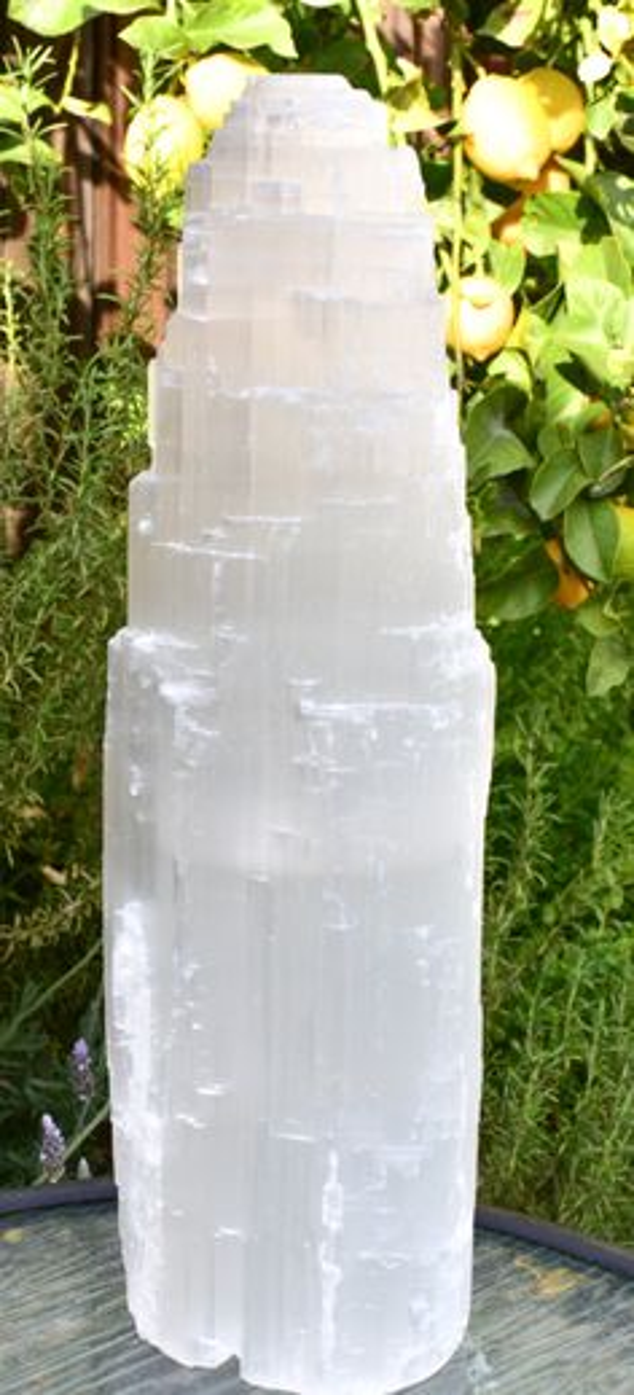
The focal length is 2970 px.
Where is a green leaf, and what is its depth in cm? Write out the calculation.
Location: (495, 436)
Edges: (492, 477), (498, 385)
Apparent span = √((498 − 492)² + (477 − 385)²) = 92 px
True span ≈ 6.1 cm
Depth = focal length × true span / apparent span = 2970 × 6.1 / 92 = 196.9 cm
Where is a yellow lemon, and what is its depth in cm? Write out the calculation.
Location: (506, 130)
Edges: (487, 76), (522, 178)
Apparent span = √((522 − 487)² + (178 − 76)²) = 108 px
True span ≈ 7.1 cm
Depth = focal length × true span / apparent span = 2970 × 7.1 / 108 = 195.2 cm
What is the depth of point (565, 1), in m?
2.032
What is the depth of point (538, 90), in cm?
199.4
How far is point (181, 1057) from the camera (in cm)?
139.6
